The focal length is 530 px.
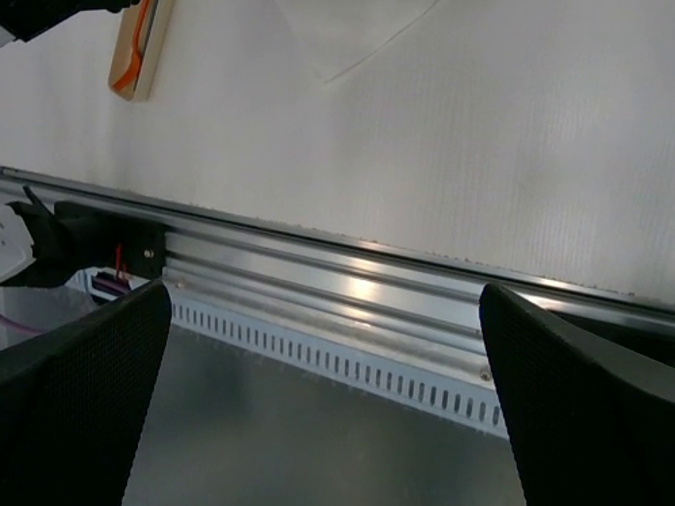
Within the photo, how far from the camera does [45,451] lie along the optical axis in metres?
0.086

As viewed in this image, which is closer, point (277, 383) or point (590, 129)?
point (590, 129)

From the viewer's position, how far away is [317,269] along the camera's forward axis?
509 mm

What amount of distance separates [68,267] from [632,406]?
0.598m

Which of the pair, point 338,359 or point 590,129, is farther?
point 338,359

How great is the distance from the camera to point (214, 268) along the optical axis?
57.6 cm

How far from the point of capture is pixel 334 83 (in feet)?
1.510

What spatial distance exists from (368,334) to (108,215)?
1.170 feet

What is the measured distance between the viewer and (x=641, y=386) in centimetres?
7.8

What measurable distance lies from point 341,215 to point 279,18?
19.0cm

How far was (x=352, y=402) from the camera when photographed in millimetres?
520

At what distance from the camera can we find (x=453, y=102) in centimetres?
41.3

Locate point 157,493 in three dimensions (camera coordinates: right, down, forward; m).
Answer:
(-0.238, 0.317, 0.709)

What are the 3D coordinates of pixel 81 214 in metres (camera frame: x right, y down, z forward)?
(-0.320, -0.048, 0.653)

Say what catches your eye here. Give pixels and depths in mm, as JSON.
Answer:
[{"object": "rail", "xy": [355, 288], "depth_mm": 492}]

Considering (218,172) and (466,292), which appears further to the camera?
(218,172)

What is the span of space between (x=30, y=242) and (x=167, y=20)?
0.874 feet

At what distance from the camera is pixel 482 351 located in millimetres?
443
